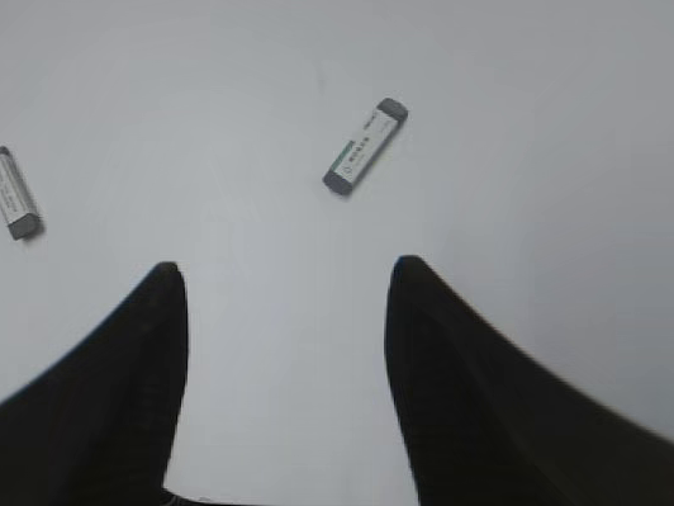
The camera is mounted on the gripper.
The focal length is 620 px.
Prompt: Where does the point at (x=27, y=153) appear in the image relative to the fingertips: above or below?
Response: above

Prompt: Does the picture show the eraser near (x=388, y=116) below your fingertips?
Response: no

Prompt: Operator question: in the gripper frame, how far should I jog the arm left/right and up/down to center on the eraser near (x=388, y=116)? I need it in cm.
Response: 6.1 centimeters to the right, 4.0 centimeters down

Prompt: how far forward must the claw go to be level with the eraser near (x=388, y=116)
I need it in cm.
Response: 23.1 centimeters

